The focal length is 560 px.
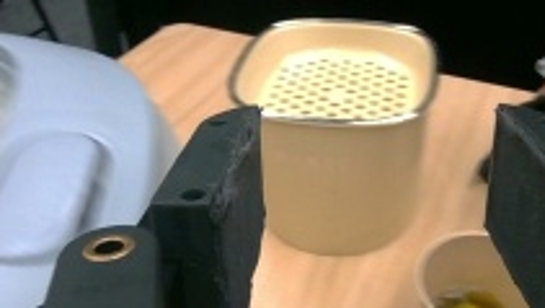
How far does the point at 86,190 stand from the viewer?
4.93 inches

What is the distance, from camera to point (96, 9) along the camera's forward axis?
1692 mm

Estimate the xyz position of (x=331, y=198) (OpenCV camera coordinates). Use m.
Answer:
(0.042, 0.030, 0.383)

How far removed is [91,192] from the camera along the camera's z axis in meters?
0.13

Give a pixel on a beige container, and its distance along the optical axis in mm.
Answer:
[342, 133], 342 mm

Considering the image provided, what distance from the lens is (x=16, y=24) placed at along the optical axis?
90.18 inches

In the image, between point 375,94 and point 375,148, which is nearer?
point 375,148

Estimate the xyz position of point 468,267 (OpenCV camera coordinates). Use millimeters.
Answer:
(119, 69, 327)

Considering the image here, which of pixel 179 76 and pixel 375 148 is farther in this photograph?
pixel 179 76

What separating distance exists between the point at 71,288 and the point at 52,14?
246.9 centimetres

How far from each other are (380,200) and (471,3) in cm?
71.3

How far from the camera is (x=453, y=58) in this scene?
105.7 cm

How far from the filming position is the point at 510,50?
3.144ft

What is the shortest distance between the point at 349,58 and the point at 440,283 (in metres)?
0.20

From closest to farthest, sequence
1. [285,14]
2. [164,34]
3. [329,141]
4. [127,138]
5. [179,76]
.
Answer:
[127,138] → [329,141] → [179,76] → [164,34] → [285,14]

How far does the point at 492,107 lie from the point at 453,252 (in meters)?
0.29

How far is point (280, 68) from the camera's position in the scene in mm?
438

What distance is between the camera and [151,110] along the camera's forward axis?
0.16 metres
